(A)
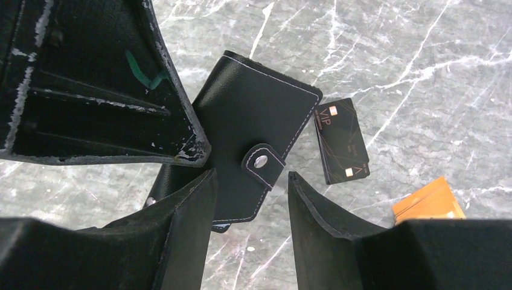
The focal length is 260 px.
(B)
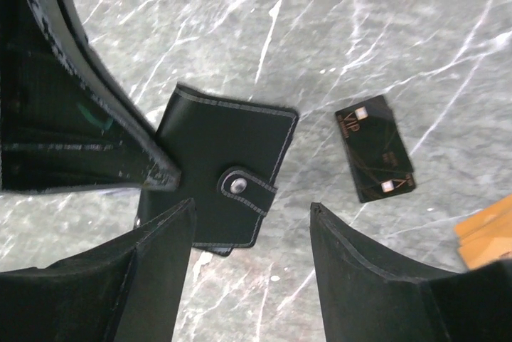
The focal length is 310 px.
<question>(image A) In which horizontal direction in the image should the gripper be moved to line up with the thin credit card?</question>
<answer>right</answer>
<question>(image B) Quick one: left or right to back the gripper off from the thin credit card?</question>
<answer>left</answer>
